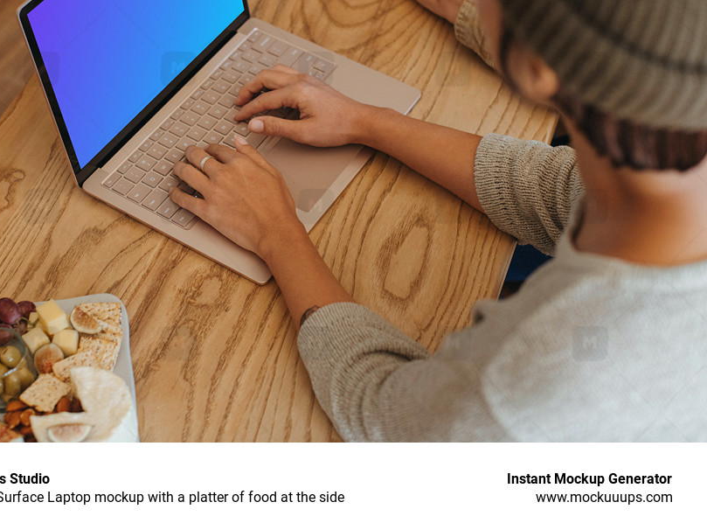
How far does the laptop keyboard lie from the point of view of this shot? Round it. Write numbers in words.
one hundred twenty-five centimetres
